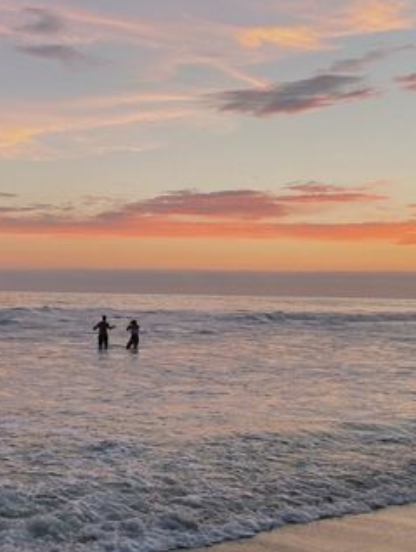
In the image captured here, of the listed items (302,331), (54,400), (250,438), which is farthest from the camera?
(302,331)

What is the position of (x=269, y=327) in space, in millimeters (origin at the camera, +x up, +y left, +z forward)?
(-3960, -4509, 56530)

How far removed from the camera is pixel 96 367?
86.0 ft

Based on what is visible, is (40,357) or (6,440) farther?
(40,357)

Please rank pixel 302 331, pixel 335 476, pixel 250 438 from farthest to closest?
1. pixel 302 331
2. pixel 250 438
3. pixel 335 476

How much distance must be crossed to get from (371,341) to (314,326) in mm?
15728

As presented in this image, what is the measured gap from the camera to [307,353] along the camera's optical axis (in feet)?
110

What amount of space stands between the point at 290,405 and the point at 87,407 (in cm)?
454

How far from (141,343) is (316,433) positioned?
28.0 metres

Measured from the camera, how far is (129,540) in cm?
756

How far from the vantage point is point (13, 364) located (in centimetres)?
2613

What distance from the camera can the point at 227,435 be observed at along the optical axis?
13.3 metres

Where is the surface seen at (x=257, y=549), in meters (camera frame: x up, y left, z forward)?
(-2.78, -0.49, 7.64)

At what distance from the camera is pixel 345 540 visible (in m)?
8.01

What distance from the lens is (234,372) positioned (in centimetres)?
2457

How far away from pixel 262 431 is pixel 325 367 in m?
13.5

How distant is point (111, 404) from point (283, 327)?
133 feet

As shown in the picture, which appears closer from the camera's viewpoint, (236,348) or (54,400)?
(54,400)

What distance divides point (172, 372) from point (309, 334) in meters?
25.2

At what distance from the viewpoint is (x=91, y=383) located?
69.5ft

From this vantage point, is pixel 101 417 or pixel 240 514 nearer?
pixel 240 514

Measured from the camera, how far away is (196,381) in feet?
72.6

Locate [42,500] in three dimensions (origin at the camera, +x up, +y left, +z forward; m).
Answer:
(-2.67, 1.95, 8.66)
